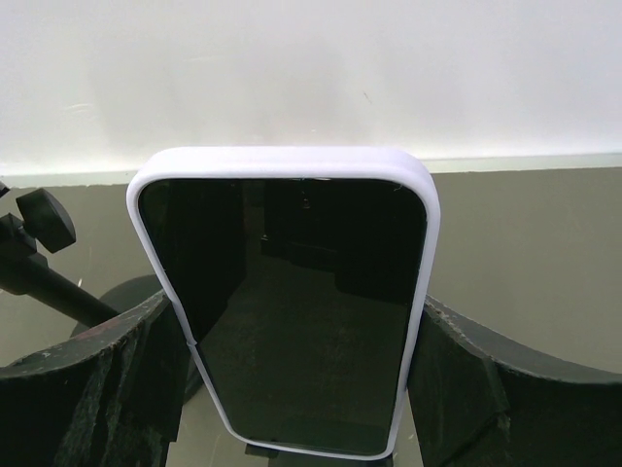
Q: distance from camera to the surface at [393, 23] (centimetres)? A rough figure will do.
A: 29 centimetres
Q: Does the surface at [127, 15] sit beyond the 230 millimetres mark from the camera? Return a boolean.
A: true
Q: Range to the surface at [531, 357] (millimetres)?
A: 79 millimetres
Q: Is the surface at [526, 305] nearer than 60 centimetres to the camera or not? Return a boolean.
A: true
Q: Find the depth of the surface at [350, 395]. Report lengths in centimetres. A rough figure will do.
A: 13 centimetres
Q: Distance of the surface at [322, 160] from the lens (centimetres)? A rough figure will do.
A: 8 centimetres
